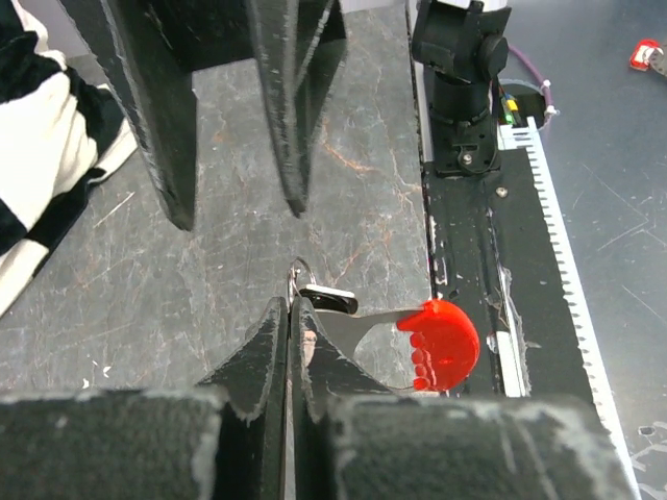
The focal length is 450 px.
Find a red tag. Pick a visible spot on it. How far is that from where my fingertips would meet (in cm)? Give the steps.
Where the fingertips would meet: pixel (289, 308), depth ≈ 14.9 cm
Red tag: pixel (443, 339), depth ≈ 16.7 cm
Ahead = object depth − fingertip depth = 16.7 − 14.9 = 1.8 cm
Right of the fingertips ≈ 5.7 cm
Down from the fingertips ≈ 1.4 cm
Total distance = √(ahead² + right² + down²) = √(1.8² + 5.7² + 1.4²) = 6.1 cm
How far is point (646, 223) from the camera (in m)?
0.425
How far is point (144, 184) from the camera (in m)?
0.601
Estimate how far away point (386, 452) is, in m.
0.031
